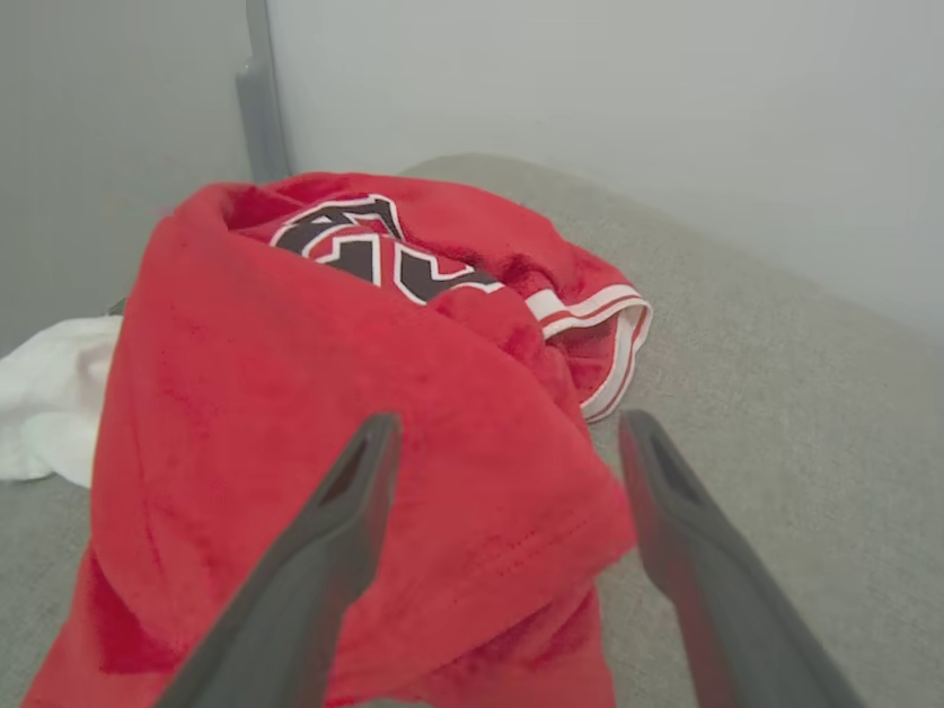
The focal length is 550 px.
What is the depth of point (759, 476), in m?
0.239
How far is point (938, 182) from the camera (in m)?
0.406
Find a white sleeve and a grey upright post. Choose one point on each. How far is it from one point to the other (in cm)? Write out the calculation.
White sleeve: at (32, 407), depth ≈ 19.1 cm
Grey upright post: at (258, 100), depth ≈ 61.8 cm
Difference in the image plane ≈ 35.5 cm
Depth difference = 61.8 − 19.1 = 42.7 cm
Distance = √(difference in the image plane² + depth difference²) = √(35.5² + 42.7²) = 55.5 cm
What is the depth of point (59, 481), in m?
0.197
